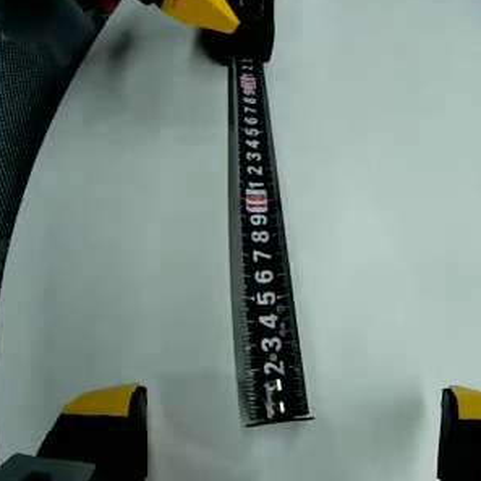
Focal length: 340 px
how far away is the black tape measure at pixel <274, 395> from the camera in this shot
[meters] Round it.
Around 0.12 meters.
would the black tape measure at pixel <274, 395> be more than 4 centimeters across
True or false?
false
